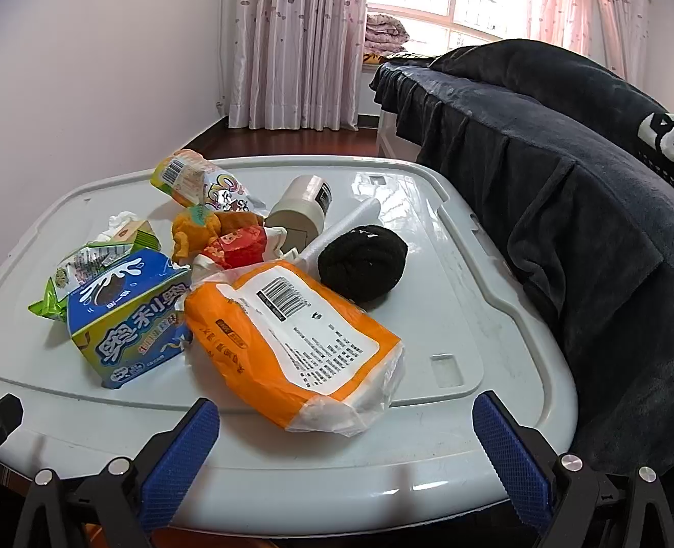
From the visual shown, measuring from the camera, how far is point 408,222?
332 millimetres

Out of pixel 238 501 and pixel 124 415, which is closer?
pixel 238 501

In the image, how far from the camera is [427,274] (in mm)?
267

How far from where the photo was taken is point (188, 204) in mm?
300

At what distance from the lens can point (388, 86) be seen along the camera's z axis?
85.4 cm

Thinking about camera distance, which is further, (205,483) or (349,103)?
(349,103)

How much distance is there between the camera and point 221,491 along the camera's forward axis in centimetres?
12.3

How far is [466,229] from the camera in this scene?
316 mm

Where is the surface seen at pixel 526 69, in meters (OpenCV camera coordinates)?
(0.360, -0.418, 0.435)

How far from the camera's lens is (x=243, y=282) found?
0.195m

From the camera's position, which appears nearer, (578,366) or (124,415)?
(124,415)

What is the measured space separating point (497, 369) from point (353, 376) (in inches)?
4.52

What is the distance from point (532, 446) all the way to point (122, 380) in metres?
0.219

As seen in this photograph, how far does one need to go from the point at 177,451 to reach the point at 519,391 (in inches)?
8.06

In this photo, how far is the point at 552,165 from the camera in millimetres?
219

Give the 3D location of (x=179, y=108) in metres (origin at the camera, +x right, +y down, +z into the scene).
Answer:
(-0.745, -0.808, 1.214)

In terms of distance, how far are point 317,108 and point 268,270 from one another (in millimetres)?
1882

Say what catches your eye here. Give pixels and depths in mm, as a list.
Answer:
- green snack bag (83,275): 186 mm
- blue cookie box (131,323): 153 mm
- pale grey plastic lid (497,315): 233 mm
- black ball (364,262): 210 mm
- tape roll (302,208): 255 mm
- dark blanket (574,203): 200 mm
